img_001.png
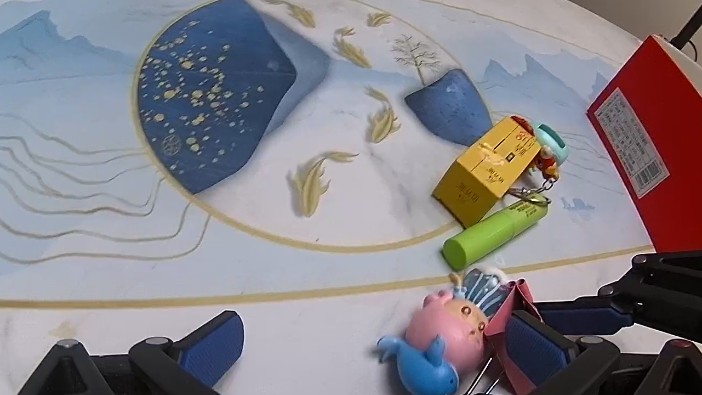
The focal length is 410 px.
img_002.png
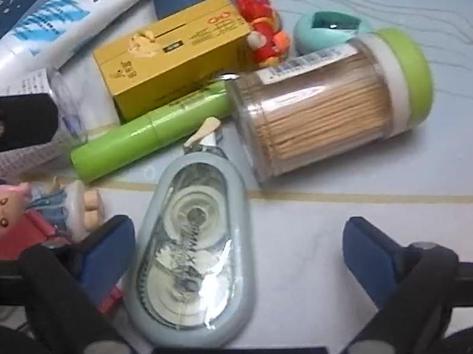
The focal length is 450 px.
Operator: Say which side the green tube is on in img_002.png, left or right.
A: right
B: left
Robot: B: left
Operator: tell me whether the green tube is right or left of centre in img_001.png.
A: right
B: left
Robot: A: right
